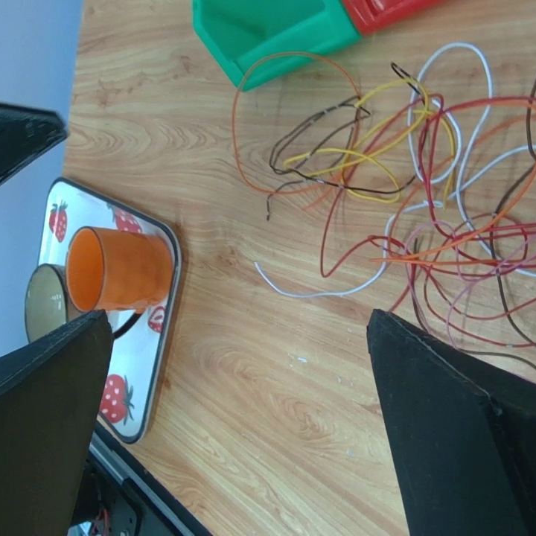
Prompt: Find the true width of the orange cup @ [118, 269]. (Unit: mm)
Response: around 82 mm

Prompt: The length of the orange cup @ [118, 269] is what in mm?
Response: around 118 mm

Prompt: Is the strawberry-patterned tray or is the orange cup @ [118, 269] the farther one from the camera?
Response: the strawberry-patterned tray

